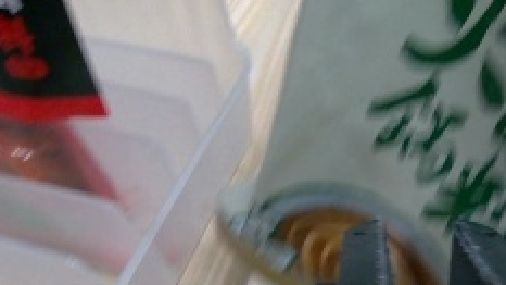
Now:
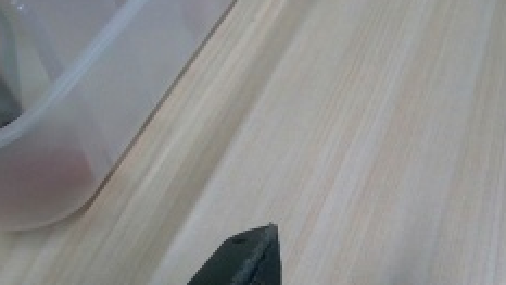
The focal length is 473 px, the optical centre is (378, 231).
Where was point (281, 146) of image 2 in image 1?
out of view
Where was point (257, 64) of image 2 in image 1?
out of view
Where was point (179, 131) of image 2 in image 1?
out of view
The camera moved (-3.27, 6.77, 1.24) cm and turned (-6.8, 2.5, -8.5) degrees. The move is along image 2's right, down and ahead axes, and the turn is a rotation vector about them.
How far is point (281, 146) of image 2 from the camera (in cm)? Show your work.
Same point in image 1: out of view, so can't triangulate
Depth by eye ≈ 17.4 cm
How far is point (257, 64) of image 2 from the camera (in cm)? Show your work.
Same point in image 1: out of view, so can't triangulate
Depth by eye ≈ 19.0 cm
